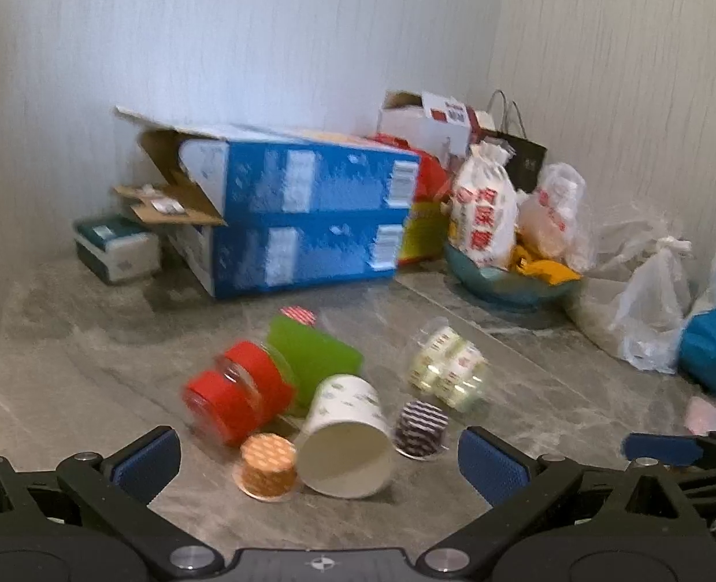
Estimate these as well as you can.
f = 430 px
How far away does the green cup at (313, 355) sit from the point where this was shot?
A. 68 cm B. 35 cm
B. 35 cm
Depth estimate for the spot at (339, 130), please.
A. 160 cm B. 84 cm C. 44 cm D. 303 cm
B. 84 cm
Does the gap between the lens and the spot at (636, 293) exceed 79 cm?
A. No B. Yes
A. No
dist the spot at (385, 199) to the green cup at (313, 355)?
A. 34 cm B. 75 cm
A. 34 cm
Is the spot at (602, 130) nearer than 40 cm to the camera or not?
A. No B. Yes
A. No
